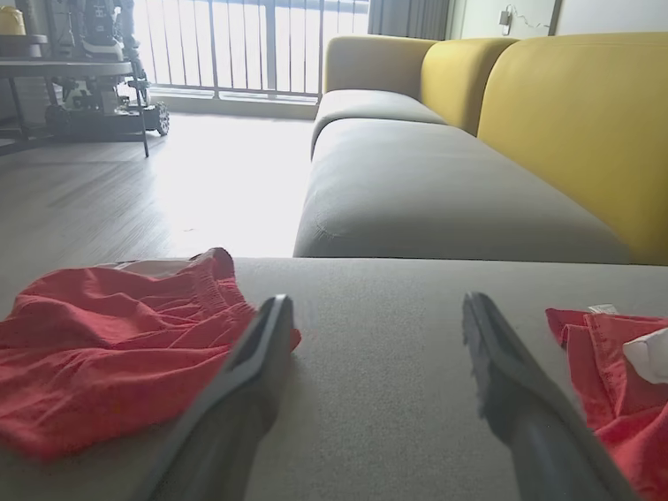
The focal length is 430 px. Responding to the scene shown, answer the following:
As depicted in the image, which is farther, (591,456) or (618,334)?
(618,334)

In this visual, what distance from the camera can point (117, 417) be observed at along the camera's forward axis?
0.261 metres

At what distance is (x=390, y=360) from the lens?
0.331m

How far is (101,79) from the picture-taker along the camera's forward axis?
8.451 ft

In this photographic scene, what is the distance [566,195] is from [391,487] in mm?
891

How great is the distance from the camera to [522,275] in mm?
457

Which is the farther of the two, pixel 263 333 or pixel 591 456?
pixel 263 333

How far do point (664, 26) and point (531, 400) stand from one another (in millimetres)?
1430

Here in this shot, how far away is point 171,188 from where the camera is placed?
1899mm

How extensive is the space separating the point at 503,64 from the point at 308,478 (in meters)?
1.482

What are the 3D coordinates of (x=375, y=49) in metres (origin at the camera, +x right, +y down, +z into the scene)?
(0.250, -1.209, 2.556)

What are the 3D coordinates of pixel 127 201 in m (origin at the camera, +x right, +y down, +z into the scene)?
(-0.800, -0.194, 1.744)

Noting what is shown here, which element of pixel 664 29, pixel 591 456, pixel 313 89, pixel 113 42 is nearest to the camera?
pixel 591 456

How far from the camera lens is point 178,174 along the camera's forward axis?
2.065m

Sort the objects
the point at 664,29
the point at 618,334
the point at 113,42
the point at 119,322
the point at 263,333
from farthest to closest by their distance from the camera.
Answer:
1. the point at 113,42
2. the point at 664,29
3. the point at 119,322
4. the point at 618,334
5. the point at 263,333

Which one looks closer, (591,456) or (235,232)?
(591,456)

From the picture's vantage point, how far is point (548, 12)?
63.90 inches

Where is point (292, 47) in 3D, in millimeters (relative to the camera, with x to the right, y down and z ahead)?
(-331, -1632, 3458)

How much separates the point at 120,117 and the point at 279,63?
142.6 cm

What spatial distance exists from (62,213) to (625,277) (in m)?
1.743

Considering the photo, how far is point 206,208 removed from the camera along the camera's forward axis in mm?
1685

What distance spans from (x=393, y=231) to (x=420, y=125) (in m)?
0.849

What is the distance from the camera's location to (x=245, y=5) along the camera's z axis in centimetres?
332.3
